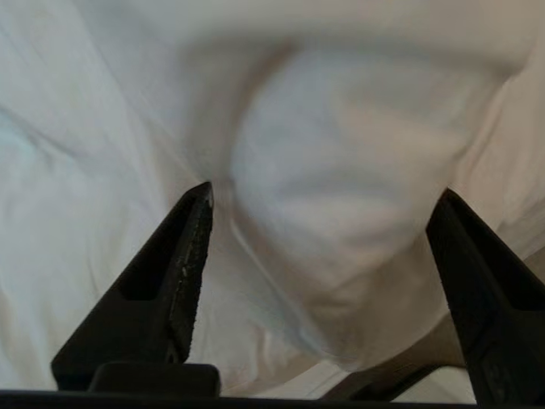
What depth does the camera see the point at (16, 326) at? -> Roughly 0.228 m
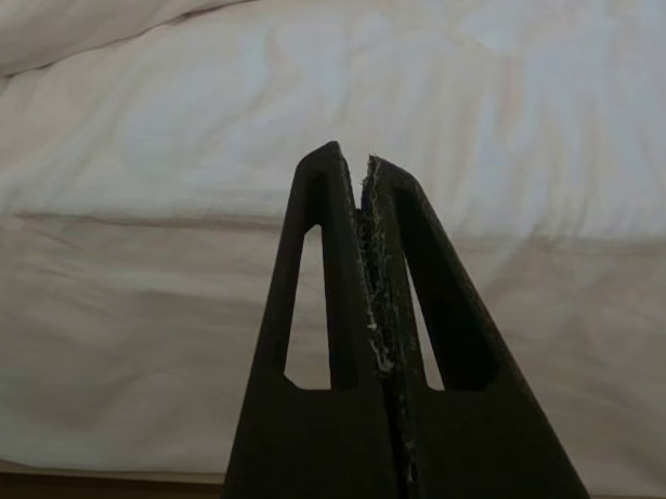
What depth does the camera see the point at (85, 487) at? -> Roughly 0.798 m
